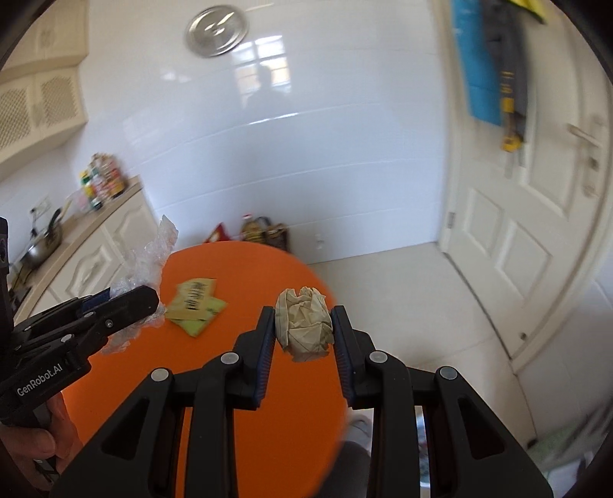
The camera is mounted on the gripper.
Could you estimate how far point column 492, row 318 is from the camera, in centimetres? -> 87.3
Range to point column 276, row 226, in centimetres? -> 132.3
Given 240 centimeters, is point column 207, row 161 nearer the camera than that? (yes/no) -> Yes.
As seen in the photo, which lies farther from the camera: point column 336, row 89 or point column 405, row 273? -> point column 405, row 273
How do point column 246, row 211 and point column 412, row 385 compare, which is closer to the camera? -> point column 412, row 385
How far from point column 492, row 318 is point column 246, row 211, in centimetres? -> 146.0
